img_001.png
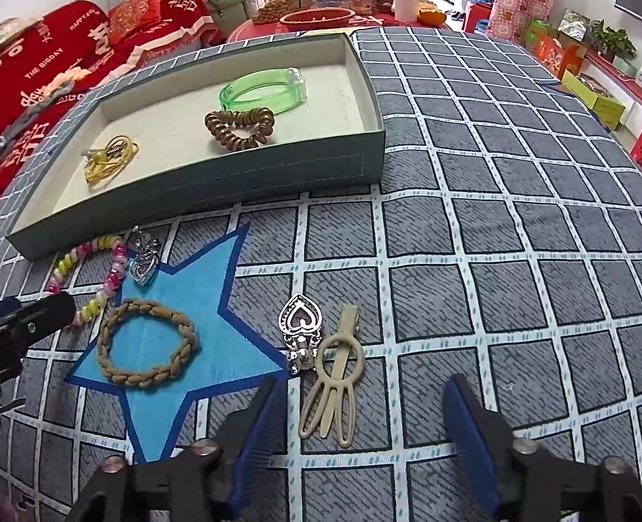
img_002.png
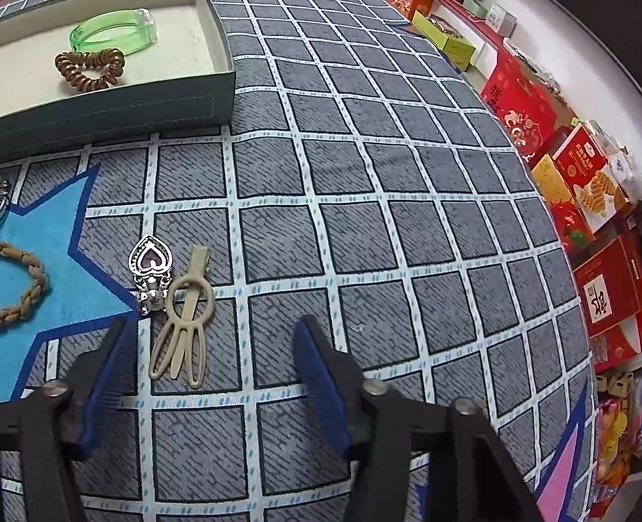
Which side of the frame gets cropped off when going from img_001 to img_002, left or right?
left

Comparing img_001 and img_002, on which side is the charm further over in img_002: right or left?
left

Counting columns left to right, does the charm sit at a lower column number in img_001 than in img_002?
no

